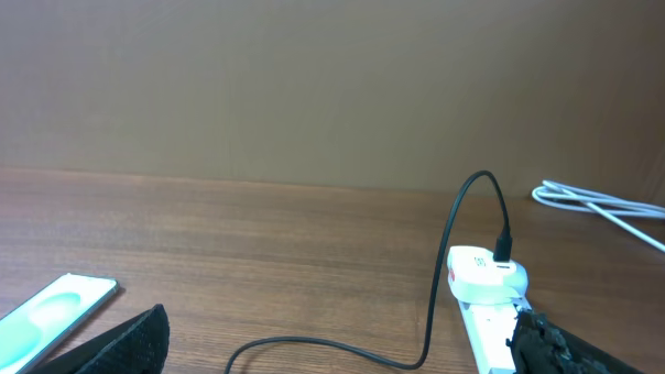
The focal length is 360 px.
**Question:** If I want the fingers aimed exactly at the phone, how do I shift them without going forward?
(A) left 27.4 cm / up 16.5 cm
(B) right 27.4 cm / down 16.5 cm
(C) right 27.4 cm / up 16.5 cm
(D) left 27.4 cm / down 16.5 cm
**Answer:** D

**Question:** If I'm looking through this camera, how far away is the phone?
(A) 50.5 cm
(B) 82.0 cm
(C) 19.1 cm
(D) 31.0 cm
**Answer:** D

